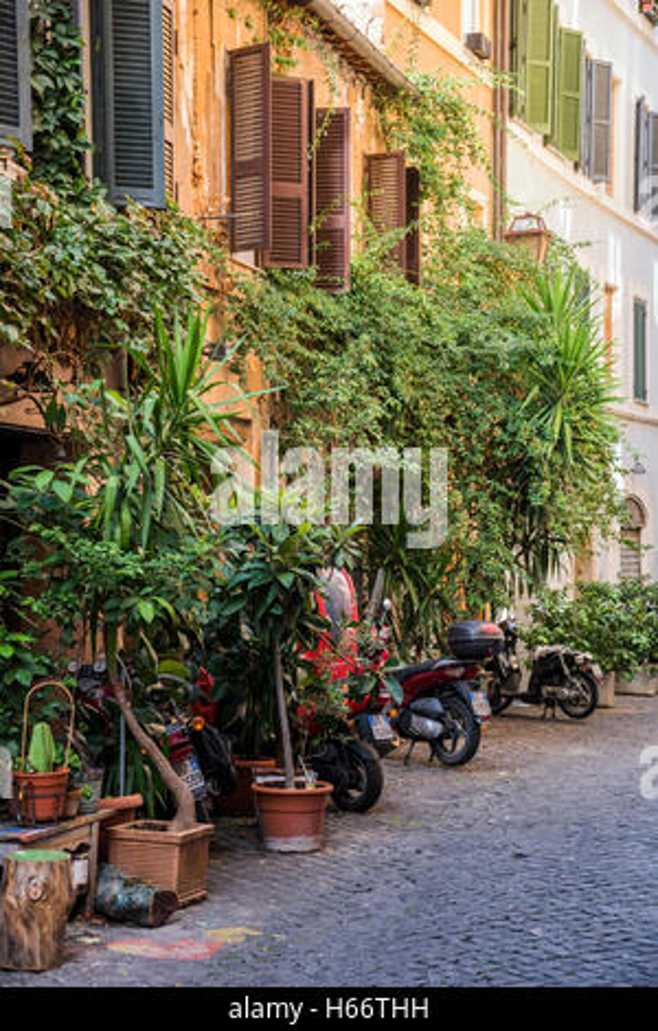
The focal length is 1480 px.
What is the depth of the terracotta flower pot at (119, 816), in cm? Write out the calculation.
Edges: (108, 797), (105, 861)
Actual span: about 30.9 cm
Span in the image = sqrt((108 - 105)^2 + (861 - 797)^2) = 64 px
Depth = focal length * actual span / span in the image = 1480 * 30.9 / 64 = 714.6 cm
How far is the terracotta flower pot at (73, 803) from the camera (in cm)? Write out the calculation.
Edges: (75, 788), (70, 818)
Actual span: about 13.8 cm
Span in the image = sqrt((75 - 70)^2 + (818 - 788)^2) = 30 px
Depth = focal length * actual span / span in the image = 1480 * 13.8 / 30 = 680.8 cm
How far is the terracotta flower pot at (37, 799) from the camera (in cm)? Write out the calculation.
Edges: (41, 772), (41, 823)
Actual span: about 22.4 cm
Span in the image = 823 - 772 = 51 px
Depth = focal length * actual span / span in the image = 1480 * 22.4 / 51 = 650.0 cm
